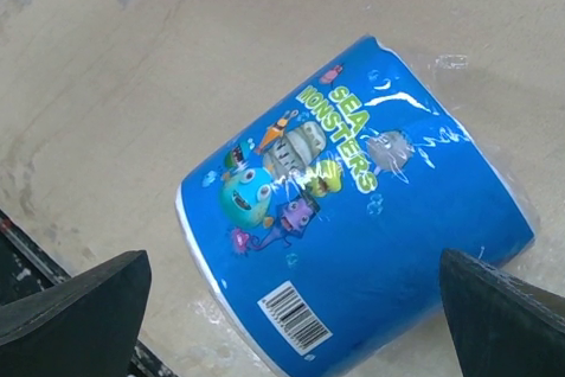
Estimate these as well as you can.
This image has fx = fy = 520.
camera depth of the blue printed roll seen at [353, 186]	0.171 m
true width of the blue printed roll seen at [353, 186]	0.101 m
